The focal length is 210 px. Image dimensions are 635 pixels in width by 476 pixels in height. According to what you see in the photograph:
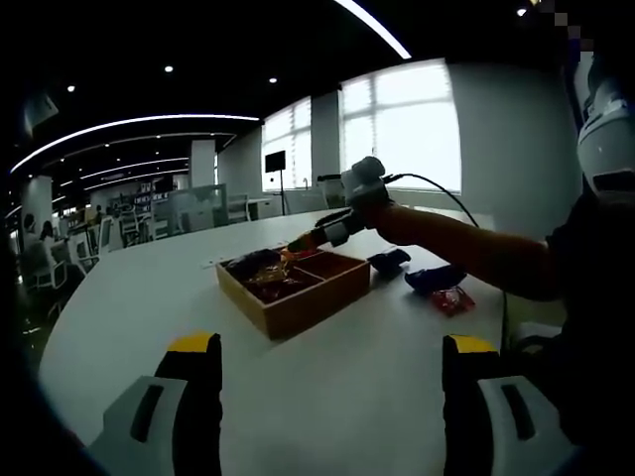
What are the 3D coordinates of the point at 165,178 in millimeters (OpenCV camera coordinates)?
(-4623, -1790, 4337)

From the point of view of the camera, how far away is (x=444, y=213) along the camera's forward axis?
1.426 m

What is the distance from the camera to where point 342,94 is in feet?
8.723

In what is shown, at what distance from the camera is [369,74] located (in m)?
2.260

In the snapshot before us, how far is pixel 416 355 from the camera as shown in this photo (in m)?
0.188

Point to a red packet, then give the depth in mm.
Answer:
(452, 299), 255 mm

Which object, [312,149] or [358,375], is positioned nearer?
[358,375]

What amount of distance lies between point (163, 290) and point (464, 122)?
268.0 centimetres

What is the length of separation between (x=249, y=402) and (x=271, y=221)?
1022 millimetres

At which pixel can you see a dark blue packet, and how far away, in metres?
[389, 261], 0.389 metres

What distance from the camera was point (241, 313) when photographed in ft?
0.903

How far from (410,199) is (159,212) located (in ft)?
10.777

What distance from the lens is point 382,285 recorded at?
36.1 centimetres

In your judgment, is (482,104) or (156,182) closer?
(482,104)

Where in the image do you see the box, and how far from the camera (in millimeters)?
(309, 308), 262 millimeters

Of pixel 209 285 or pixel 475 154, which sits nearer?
pixel 209 285

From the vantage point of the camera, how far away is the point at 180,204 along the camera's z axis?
109.5cm

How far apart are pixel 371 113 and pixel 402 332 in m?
2.955

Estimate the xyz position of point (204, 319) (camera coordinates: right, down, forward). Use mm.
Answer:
(-182, 115, 251)

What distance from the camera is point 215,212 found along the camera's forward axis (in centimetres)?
121.1
